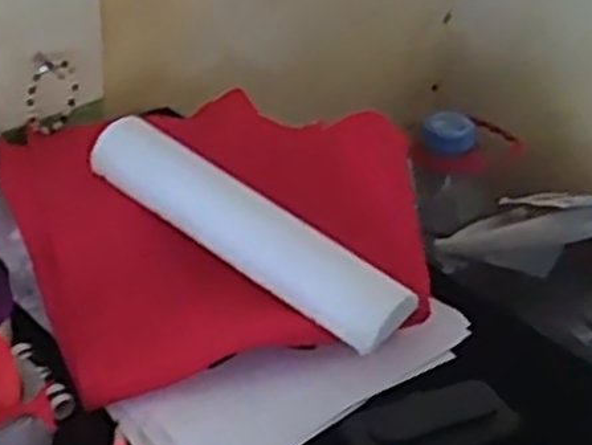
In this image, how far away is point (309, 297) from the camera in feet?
1.919

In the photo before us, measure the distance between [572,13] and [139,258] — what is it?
1.985ft

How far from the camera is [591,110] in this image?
3.574ft

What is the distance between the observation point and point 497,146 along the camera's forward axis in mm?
1035

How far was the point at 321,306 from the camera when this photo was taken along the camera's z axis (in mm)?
579

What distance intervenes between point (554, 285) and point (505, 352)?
0.315m

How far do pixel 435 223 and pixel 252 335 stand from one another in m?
0.477

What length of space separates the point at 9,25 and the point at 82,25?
6.7cm

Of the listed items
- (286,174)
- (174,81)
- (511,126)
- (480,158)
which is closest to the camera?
(286,174)

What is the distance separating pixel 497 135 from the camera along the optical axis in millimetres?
1031

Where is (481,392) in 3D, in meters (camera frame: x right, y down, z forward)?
(0.111, 0.101, 0.552)

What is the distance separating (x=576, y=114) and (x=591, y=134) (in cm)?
2.9

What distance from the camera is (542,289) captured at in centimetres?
90.4

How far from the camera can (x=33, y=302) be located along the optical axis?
61.4cm

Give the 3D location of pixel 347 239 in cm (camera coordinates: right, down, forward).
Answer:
(3.3, 1.1, 60.5)

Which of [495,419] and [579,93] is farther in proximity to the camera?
[579,93]

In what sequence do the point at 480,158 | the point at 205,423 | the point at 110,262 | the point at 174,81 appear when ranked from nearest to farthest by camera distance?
the point at 205,423 → the point at 110,262 → the point at 174,81 → the point at 480,158

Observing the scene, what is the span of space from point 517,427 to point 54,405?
0.888 ft

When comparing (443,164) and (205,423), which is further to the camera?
(443,164)

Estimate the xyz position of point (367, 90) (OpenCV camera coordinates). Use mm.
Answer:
(93, -170, 1221)

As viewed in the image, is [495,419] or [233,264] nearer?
[495,419]

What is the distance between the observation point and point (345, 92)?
123.2cm

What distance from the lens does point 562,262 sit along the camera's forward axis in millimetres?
889
